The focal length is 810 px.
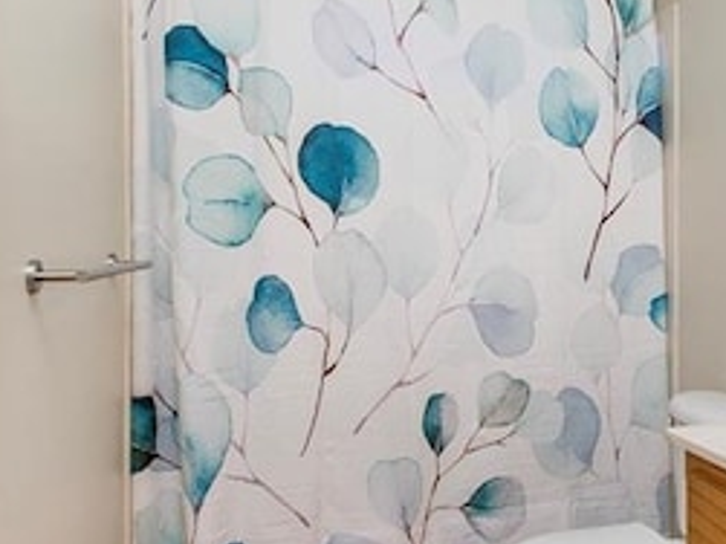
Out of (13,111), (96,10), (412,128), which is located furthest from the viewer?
(412,128)

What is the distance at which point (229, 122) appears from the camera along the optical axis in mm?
2184

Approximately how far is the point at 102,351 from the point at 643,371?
139 cm

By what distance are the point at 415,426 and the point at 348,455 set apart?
0.62 feet

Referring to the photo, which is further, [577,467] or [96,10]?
[577,467]

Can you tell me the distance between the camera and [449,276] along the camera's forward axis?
2.25 meters

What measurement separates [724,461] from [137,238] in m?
1.53

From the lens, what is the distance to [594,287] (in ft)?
7.44

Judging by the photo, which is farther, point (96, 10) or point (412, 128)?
point (412, 128)

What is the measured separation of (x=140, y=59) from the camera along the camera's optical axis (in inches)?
85.3

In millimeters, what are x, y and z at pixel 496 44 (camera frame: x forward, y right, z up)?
(2254, 378, 629)

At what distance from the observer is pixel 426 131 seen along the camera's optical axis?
2239mm

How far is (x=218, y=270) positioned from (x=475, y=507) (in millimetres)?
936

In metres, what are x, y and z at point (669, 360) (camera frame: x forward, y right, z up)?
(2.28, 0.91, -0.26)

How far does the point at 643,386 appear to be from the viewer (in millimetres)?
2267

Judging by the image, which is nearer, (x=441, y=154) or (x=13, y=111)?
(x=13, y=111)

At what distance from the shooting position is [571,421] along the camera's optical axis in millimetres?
2272

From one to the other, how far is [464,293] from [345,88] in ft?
2.04

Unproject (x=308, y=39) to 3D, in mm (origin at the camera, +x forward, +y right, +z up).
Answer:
(2206, -116, 594)

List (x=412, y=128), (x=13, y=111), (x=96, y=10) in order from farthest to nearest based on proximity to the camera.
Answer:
(x=412, y=128), (x=96, y=10), (x=13, y=111)

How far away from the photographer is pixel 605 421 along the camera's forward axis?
2.27 meters

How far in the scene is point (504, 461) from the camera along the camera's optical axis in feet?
7.44

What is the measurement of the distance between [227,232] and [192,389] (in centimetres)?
39
